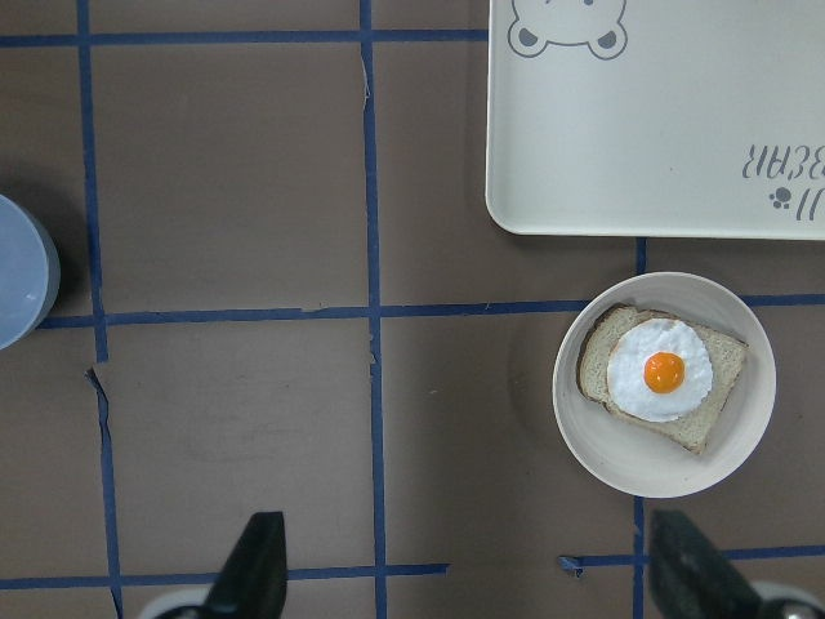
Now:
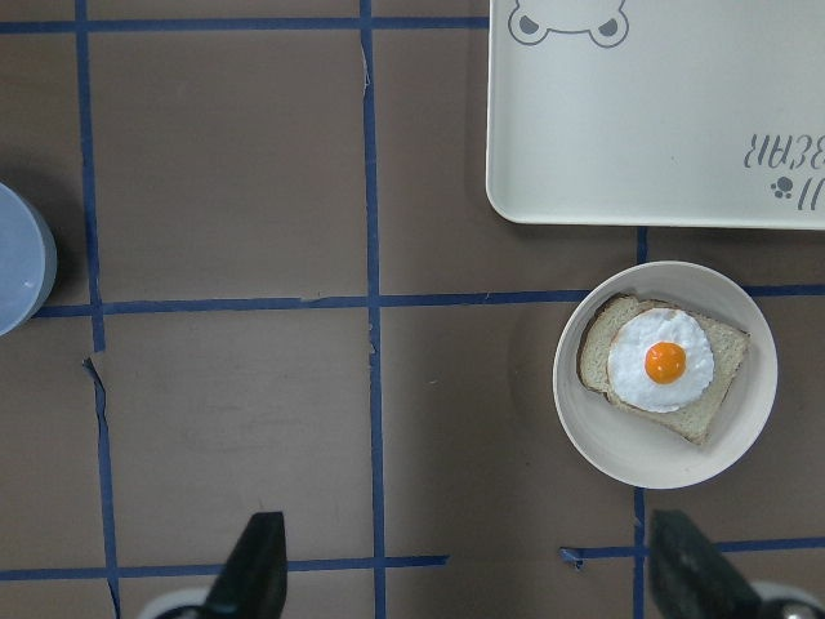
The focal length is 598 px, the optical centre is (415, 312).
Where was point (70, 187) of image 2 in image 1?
[72, 199]
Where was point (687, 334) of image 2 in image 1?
[686, 344]
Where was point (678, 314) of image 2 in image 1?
[677, 324]
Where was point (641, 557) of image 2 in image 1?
[640, 565]
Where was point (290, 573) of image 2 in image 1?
[291, 580]
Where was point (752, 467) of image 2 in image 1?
[751, 476]
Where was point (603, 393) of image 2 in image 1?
[603, 403]
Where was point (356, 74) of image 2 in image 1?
[356, 86]
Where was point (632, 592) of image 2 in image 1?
[631, 600]
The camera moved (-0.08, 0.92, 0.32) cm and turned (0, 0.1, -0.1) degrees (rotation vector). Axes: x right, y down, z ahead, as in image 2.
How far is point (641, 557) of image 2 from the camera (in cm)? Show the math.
Same point in image 1: (640, 565)
Lens distortion: small
Corrected for the turn = (640, 565) rotated by (0, -0.1, 0.1) degrees = (638, 565)
Disparity in y = 565 - 557 = 8 px, too small to triangulate
Estimated depth: about 55.4 cm
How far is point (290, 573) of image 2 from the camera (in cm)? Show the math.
Same point in image 1: (291, 580)
Lens distortion: small
Corrected for the turn = (291, 580) rotated by (0, -0.1, 0.1) degrees = (289, 580)
Disparity in y = 580 - 573 = 7 px, too small to triangulate
Estimated depth: about 54.2 cm
